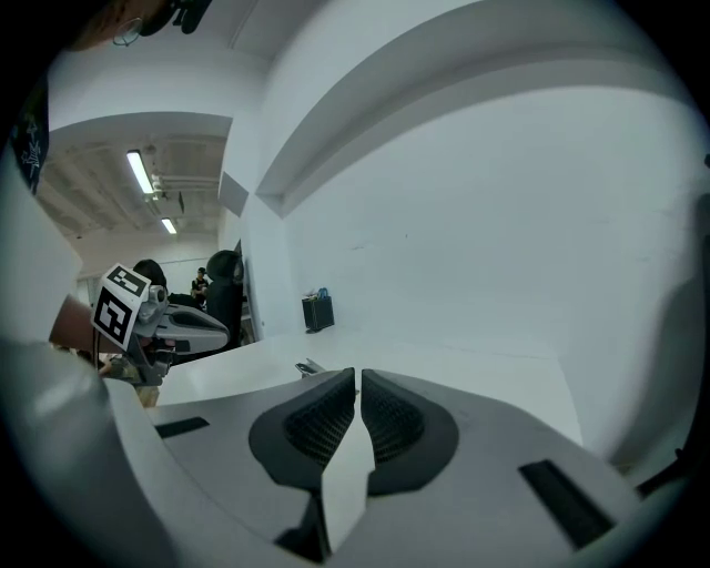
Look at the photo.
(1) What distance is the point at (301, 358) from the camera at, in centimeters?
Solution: 42.9 centimeters
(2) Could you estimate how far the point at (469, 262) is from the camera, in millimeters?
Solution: 324 millimeters
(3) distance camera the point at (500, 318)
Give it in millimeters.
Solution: 288 millimeters
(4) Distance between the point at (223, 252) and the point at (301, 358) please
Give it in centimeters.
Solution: 79.7 centimeters
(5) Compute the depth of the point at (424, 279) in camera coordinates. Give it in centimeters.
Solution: 40.5 centimeters
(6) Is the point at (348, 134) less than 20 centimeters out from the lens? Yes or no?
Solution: no
